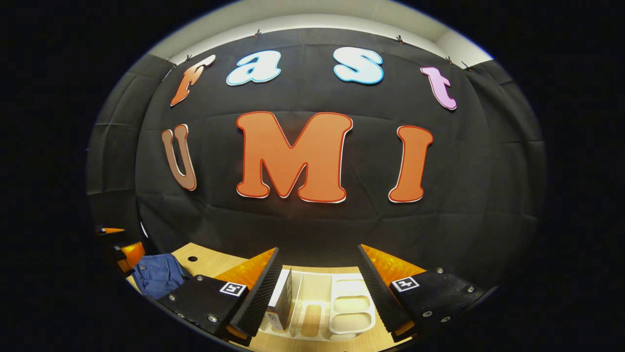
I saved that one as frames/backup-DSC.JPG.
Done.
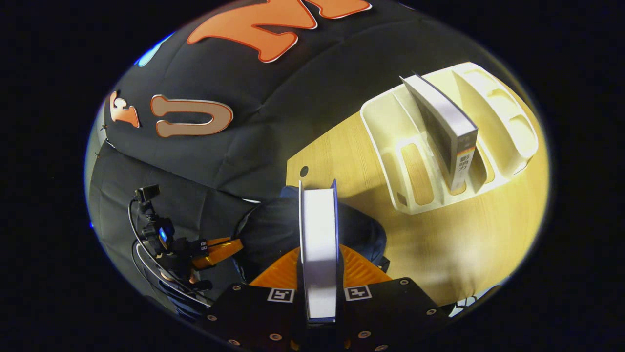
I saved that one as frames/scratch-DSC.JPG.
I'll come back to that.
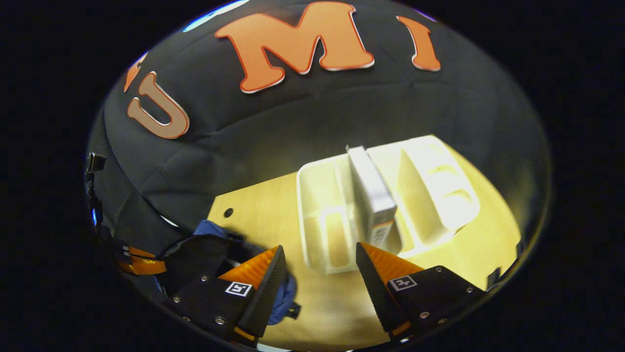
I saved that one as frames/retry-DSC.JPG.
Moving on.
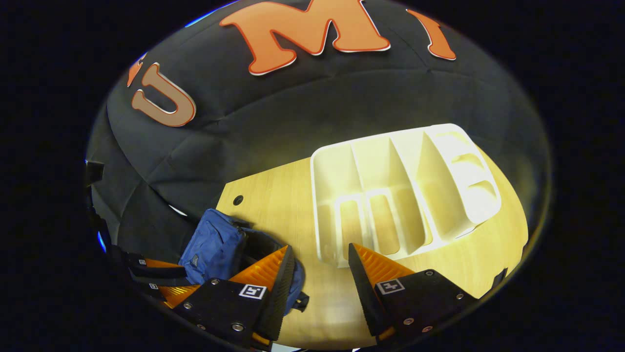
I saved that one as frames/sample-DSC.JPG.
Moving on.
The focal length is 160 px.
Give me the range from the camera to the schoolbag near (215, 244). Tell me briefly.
318 millimeters from the camera.

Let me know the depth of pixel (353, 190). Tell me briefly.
The depth is 400 millimeters.

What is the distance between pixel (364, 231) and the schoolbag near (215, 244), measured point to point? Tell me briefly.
Looks like 378 millimeters.

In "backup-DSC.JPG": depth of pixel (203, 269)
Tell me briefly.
I'd say 437 millimeters.

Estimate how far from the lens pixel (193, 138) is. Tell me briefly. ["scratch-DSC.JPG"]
The depth is 458 millimeters.

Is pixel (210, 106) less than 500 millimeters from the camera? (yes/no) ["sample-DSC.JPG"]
Yes

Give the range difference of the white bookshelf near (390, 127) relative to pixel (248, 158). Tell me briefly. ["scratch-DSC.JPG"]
-314 millimeters.

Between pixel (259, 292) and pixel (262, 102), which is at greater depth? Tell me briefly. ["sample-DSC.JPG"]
Probably pixel (262, 102).

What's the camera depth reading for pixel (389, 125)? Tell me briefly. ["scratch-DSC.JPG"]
320 millimeters.

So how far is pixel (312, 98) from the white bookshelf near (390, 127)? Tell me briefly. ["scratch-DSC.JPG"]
I get 260 millimeters.

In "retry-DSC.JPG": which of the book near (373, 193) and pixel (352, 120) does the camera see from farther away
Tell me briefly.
Pixel (352, 120), by depth.

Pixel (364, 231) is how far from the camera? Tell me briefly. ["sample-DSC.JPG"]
Maybe 335 millimeters.

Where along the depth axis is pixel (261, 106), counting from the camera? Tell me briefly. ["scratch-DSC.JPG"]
The depth is 414 millimeters.

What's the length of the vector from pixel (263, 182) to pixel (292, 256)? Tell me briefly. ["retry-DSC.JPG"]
381 millimeters

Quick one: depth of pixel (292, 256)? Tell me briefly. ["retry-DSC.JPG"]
Maybe 368 millimeters.

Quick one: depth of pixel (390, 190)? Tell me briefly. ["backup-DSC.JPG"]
465 millimeters, roughly.

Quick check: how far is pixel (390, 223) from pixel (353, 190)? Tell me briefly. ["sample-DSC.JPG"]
Just about 136 millimeters.

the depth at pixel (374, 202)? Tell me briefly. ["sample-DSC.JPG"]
Close to 372 millimeters.

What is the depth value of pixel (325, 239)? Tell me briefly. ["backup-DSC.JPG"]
Approximately 530 millimeters.

